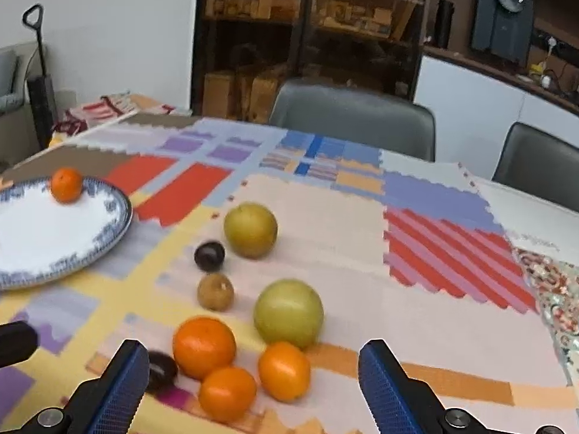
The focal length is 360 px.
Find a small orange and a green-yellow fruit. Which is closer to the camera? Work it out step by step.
Small orange: at (230, 389), depth ≈ 18.9 cm
Green-yellow fruit: at (288, 309), depth ≈ 23.1 cm
Compare the depths: 18.9 < 23.1
Closer: small orange
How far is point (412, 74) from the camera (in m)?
1.073
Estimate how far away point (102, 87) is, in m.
1.751
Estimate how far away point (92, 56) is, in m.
1.666
